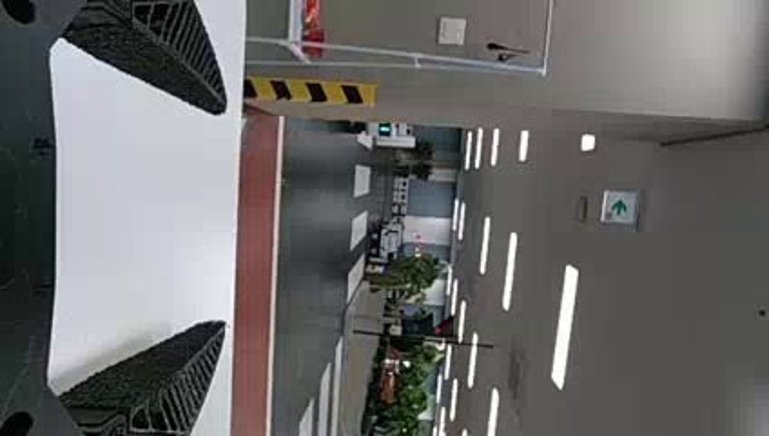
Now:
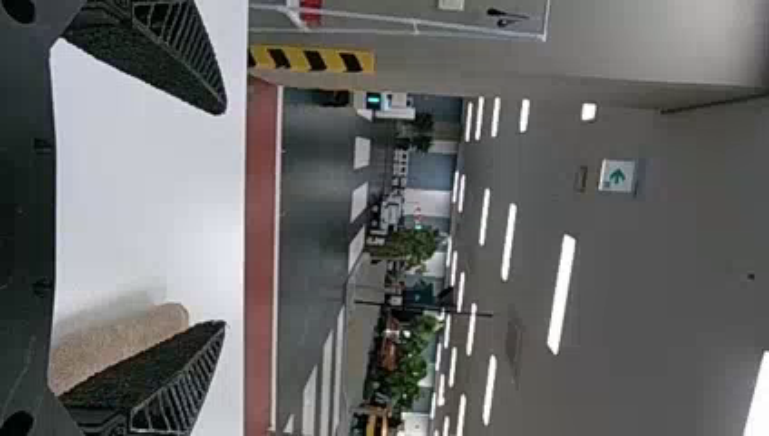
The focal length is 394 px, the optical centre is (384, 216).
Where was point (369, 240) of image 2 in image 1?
[368, 268]
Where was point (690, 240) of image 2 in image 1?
[695, 273]
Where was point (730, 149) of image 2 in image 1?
[732, 182]
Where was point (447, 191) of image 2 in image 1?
[446, 219]
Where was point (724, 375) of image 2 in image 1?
[740, 417]
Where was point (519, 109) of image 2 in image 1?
[518, 140]
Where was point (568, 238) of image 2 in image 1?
[571, 269]
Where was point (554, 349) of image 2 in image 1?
[558, 383]
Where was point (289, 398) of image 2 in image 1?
[284, 430]
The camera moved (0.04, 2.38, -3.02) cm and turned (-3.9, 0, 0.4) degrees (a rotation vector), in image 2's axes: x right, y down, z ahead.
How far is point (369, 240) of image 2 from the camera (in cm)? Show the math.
In image 1: (368, 268)
Lens distortion: small
Without the rotation = (368, 268) rotated by (3.9, 0, -0.4) degrees = (368, 241)
Disparity in x = 368 - 369 = -1 px, too small to triangulate
Estimated depth: about 935.7 cm
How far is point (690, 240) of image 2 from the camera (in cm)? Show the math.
In image 1: (695, 273)
Lens distortion: small
Without the rotation = (695, 273) rotated by (3.9, 0, -0.4) degrees = (693, 244)
Disparity in y = 244 - 240 = 4 px, too small to triangulate
Estimated depth: about 227.4 cm
